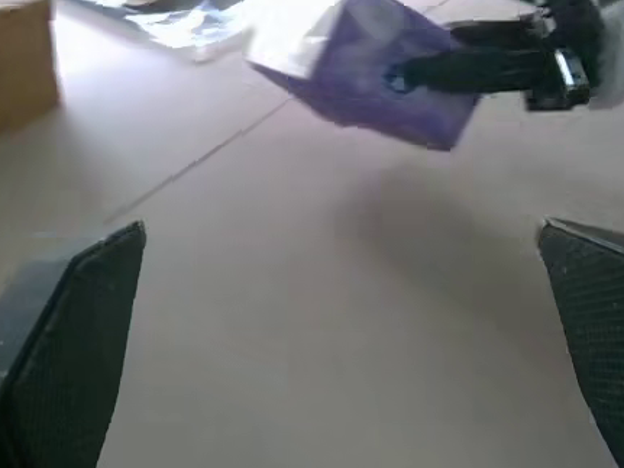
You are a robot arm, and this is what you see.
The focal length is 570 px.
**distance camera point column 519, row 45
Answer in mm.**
323 millimeters

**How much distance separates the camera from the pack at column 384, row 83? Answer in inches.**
13.5 inches

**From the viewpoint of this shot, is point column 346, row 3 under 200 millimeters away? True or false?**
false

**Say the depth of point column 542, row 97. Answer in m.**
0.331 meters

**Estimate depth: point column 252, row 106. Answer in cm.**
45.3 centimeters

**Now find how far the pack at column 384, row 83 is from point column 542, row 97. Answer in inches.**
3.6 inches

